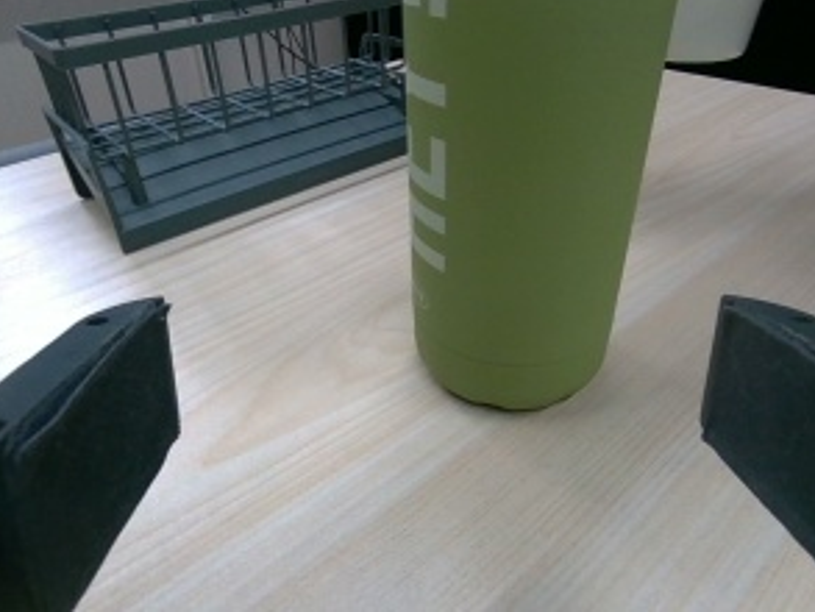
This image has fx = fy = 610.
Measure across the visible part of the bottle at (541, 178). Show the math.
True size ~ 6.4 cm
Endpoints: (410, 178), (641, 178)
Apparent size = 641 - 410 = 231 px
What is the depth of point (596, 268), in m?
0.176
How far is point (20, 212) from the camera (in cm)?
36.8
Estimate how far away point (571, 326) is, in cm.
18.4
